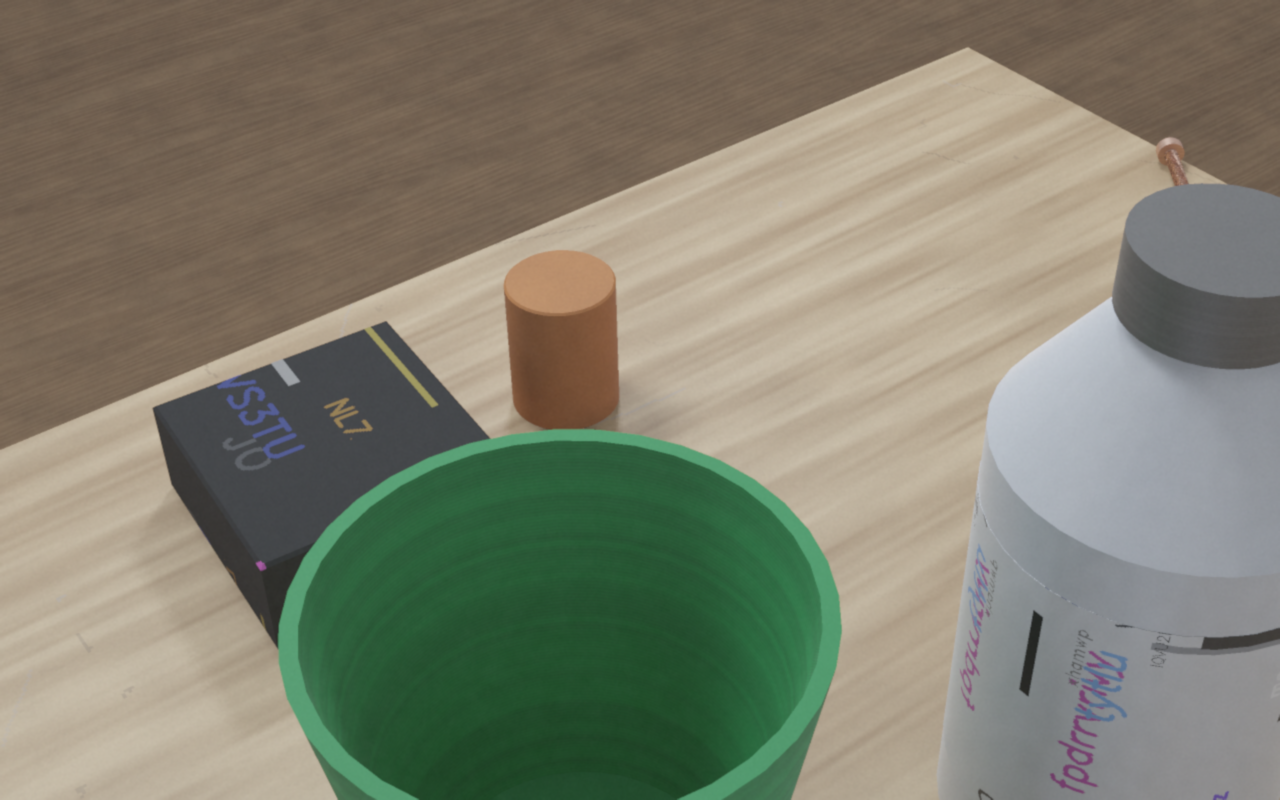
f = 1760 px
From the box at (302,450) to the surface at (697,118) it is 200 centimeters.
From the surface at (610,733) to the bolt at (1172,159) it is 27 centimeters.
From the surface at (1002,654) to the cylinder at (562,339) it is 15 centimeters.
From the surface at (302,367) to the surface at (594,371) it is 7 centimeters.
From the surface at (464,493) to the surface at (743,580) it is 5 centimeters.
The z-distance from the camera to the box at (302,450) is 39 centimeters.
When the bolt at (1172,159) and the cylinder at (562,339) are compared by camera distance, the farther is the bolt.
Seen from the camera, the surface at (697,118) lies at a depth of 235 centimeters.
